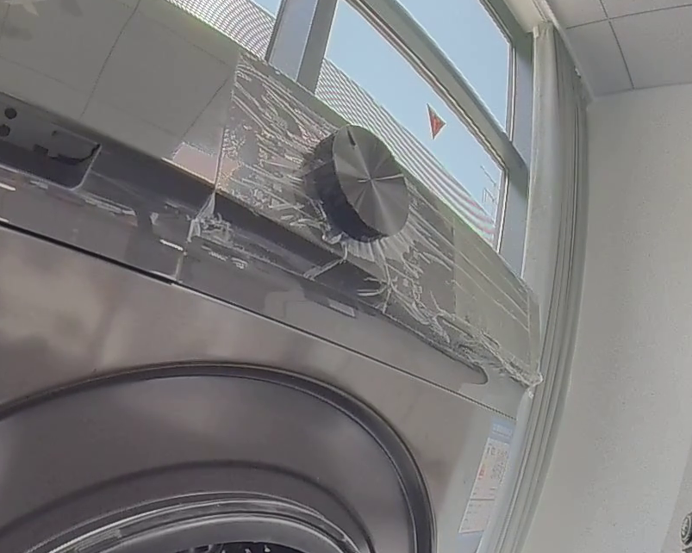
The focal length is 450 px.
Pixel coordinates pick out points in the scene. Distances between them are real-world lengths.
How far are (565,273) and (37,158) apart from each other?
2359 millimetres

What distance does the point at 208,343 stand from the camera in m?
0.179

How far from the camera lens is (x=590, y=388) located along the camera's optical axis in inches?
87.49

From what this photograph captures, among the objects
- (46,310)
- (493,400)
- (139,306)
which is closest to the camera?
(46,310)

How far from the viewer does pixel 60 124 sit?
13.0 centimetres

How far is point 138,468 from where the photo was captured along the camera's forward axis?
16.3 cm

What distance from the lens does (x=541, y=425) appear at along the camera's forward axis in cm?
202.9

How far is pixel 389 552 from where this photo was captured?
0.294 meters

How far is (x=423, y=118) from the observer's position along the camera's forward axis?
5.748ft

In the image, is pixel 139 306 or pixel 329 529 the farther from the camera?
pixel 329 529

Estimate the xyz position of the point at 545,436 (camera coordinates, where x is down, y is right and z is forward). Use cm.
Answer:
(72.0, 100.1, 209.4)

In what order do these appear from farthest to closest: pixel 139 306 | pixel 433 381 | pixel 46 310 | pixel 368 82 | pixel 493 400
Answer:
pixel 368 82, pixel 493 400, pixel 433 381, pixel 139 306, pixel 46 310

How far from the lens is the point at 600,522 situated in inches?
77.01

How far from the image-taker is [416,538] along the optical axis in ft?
1.032

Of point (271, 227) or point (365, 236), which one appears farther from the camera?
point (365, 236)

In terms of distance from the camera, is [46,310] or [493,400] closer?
[46,310]

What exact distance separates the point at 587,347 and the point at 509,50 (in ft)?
5.226

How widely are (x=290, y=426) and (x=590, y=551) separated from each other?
95.95 inches

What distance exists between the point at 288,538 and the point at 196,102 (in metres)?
0.221

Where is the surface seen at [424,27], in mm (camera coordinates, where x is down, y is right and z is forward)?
(-986, 351, 1759)

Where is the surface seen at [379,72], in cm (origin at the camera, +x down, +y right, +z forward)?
(-69.7, 13.9, 154.7)

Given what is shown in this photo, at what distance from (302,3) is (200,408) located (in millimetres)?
1353

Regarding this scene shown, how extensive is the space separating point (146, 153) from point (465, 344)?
25.0 centimetres
